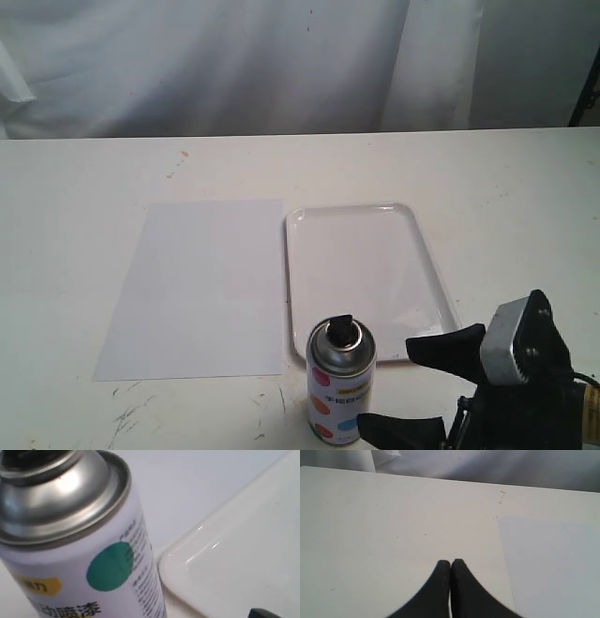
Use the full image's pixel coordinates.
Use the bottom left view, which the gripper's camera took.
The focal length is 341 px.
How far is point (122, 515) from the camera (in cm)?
11.7
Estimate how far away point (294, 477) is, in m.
0.30
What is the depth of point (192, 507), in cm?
30.8
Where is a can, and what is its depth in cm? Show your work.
Position in the image: (90, 595)
Edges: (10, 571), (148, 537)
Size in pixels = √((148 − 10)² + (571 − 537)²) = 142 px
True size ≈ 5.5 cm
Depth = focal length × true size / size in pixels = 341 × 5.5 / 142 = 13.2 cm
